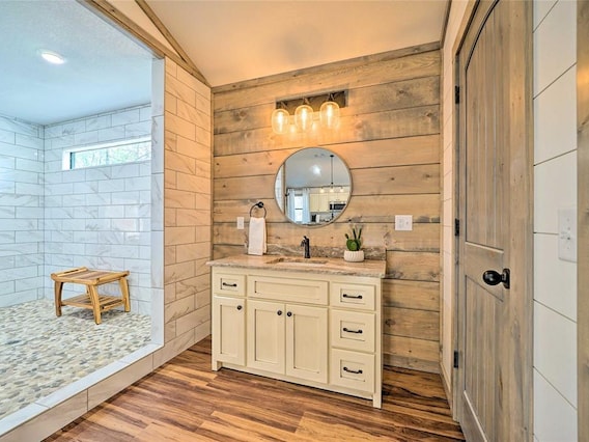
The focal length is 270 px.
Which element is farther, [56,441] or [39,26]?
[39,26]

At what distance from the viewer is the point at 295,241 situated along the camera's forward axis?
7.99 ft

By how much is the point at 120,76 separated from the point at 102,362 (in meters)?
2.62

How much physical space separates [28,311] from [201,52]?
3627 millimetres

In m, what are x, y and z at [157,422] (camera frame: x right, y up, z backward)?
(-0.80, -1.17, -1.56)

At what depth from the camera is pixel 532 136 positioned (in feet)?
2.50

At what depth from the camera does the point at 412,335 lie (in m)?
2.08

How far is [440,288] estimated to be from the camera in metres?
2.01

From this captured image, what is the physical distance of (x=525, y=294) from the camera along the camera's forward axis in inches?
30.2

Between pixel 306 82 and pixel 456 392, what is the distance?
8.20ft

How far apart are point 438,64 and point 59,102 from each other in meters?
4.03

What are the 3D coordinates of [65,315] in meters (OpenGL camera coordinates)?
(-2.61, -1.08, -3.09)

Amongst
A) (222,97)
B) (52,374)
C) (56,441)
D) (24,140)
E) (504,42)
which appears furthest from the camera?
(24,140)

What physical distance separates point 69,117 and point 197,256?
9.67ft

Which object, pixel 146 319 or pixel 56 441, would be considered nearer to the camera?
pixel 56 441

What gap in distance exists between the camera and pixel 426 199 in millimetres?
2039

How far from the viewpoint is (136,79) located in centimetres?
275

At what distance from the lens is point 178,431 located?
1501 mm

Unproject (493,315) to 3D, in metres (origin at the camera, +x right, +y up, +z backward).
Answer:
(0.78, -0.37, -1.05)

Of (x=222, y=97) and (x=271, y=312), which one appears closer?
(x=271, y=312)

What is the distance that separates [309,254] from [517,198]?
5.34ft

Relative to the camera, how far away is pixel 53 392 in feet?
5.39

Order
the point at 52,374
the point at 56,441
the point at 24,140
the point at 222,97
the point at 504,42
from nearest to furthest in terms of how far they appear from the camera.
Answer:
the point at 504,42 → the point at 56,441 → the point at 52,374 → the point at 222,97 → the point at 24,140
